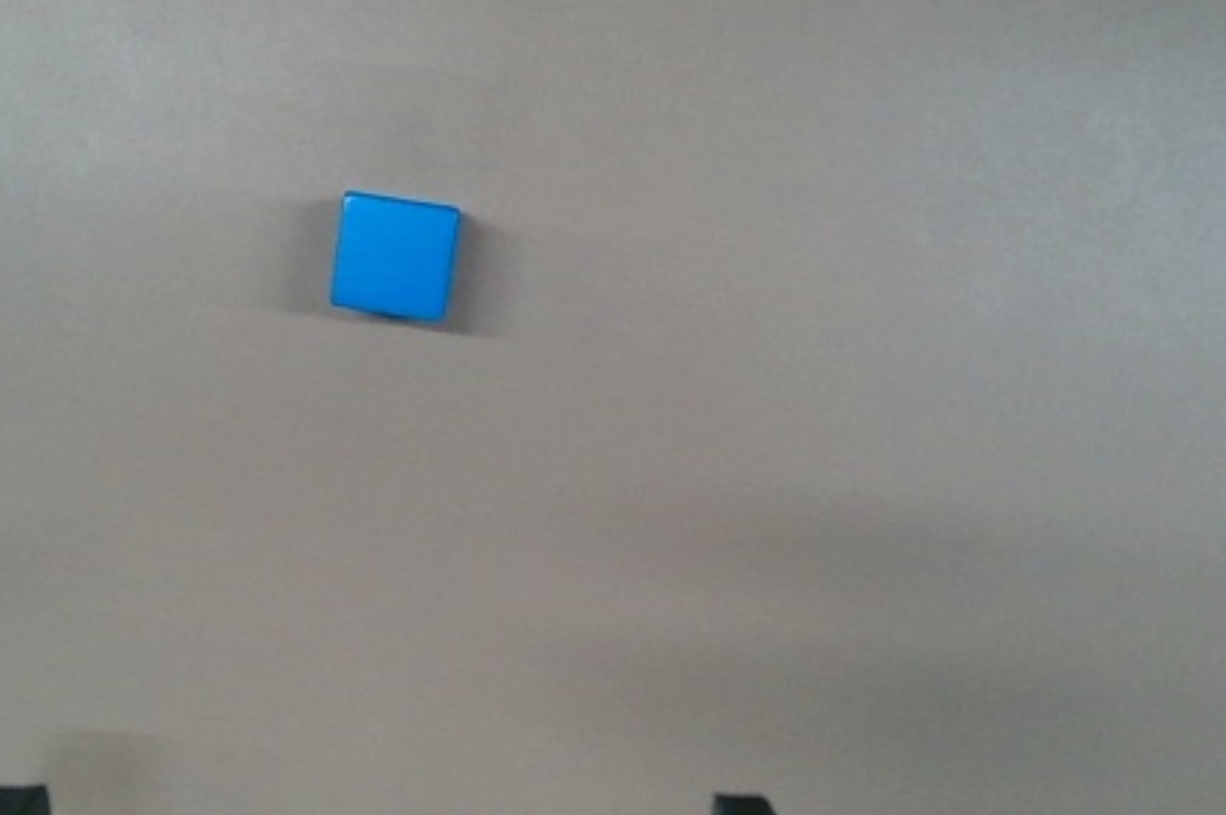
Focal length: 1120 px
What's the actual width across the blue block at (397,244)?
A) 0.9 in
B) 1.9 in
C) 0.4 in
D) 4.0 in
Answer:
B)
